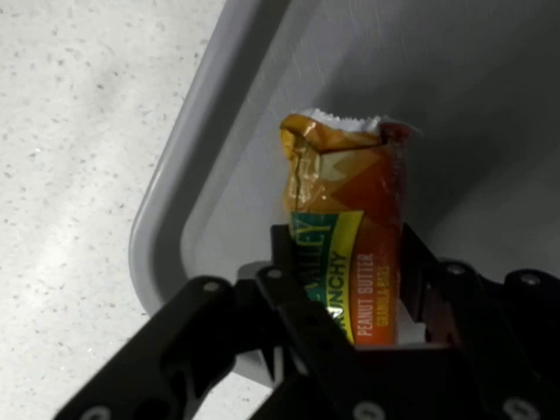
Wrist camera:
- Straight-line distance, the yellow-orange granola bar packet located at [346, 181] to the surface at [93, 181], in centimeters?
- About 12.0 cm
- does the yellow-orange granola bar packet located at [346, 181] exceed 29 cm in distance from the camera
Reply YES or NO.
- NO
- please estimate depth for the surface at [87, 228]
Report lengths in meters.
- About 0.203 m
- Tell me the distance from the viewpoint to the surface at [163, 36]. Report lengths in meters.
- About 0.170 m
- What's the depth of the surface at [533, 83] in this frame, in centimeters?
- About 17.3 cm
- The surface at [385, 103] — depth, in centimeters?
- About 17.7 cm
